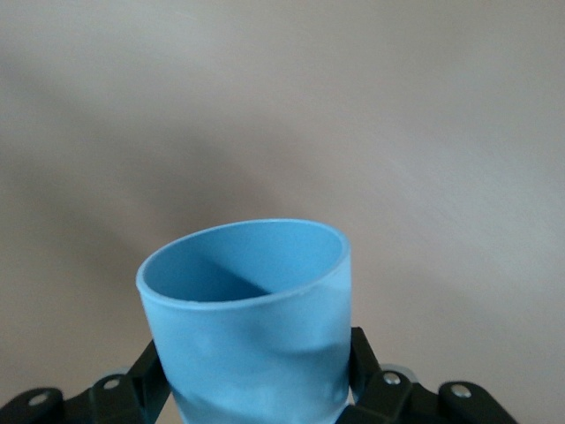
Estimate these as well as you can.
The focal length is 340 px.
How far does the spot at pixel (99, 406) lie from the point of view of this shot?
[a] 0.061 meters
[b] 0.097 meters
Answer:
[b] 0.097 meters
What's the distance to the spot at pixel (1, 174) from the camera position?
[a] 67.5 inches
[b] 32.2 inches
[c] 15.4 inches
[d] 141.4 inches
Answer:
[c] 15.4 inches
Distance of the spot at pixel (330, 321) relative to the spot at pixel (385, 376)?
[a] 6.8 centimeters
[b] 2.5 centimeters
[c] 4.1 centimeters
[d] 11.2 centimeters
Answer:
[b] 2.5 centimeters
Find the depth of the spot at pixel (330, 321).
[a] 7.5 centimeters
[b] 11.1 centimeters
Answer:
[b] 11.1 centimeters
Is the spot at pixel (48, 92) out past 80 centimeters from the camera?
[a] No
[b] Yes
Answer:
[a] No
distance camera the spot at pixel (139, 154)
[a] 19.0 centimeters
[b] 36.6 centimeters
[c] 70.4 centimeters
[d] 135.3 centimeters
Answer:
[b] 36.6 centimeters
